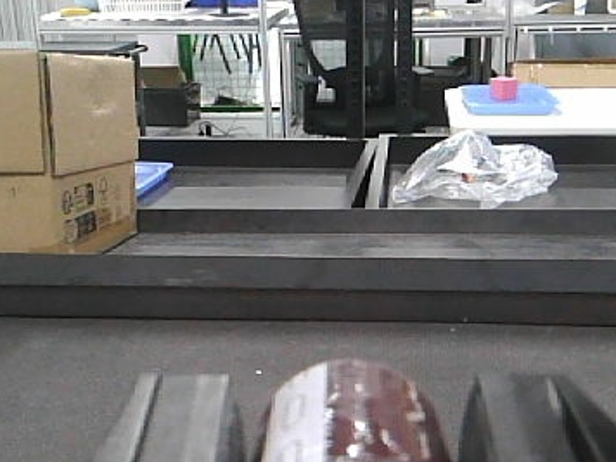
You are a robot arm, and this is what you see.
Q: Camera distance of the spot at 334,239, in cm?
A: Estimated at 116.1 centimetres.
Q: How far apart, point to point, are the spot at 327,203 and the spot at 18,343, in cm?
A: I get 66.7 centimetres.
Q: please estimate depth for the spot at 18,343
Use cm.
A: Around 92.2 centimetres.
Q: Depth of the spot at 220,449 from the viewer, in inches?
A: I'd estimate 3.7 inches.
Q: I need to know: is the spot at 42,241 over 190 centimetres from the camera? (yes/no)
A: No.
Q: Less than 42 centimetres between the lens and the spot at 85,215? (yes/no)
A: No.
